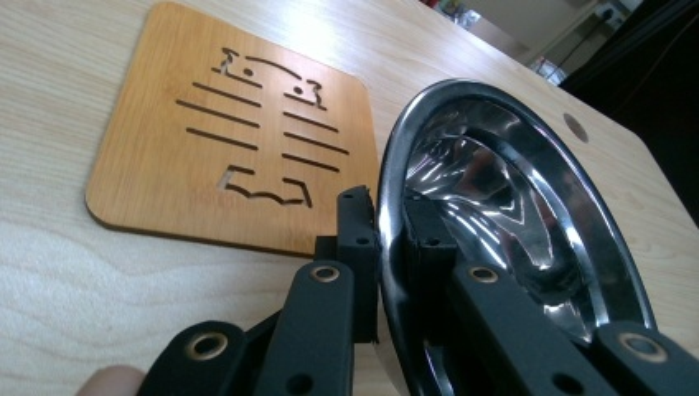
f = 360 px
What's the camera depth reading for the surface at 261,157?
18.1 cm.
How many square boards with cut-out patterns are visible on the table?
One
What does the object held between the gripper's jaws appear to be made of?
Shiny metal
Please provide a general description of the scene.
A black gripper grasps the rim of a shiny, tilted bowl above a light wood-grain table. A square brown board with rounded corners and a cut-out animal design lies on the table to the left. A dark area and some indistinct items appear in the background at the upper right.
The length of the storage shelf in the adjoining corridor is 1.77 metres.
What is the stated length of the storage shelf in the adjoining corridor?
The storage shelf is stated to be 1.77 metres long.
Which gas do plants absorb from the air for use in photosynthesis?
Plants absorb carbon dioxide from the air for use in photosynthesis.
depth of the wooden trivet at pixel 229,132
17.9 cm.
How far back from the lens is the tilted steel bowl at pixel 495,215?
18.7 cm.
